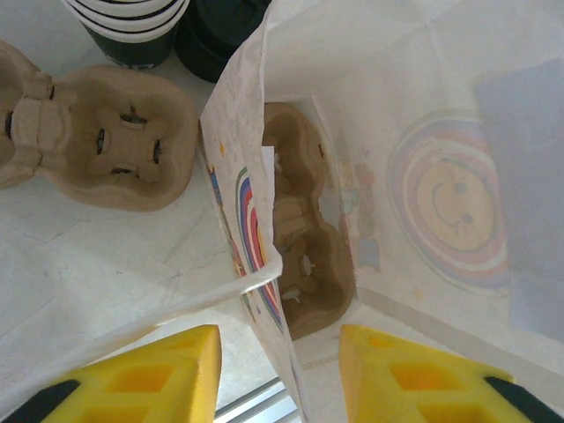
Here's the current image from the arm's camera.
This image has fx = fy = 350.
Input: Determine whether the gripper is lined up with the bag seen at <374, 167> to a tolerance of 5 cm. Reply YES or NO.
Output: NO.
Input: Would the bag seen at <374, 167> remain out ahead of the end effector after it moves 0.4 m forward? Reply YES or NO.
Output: NO.
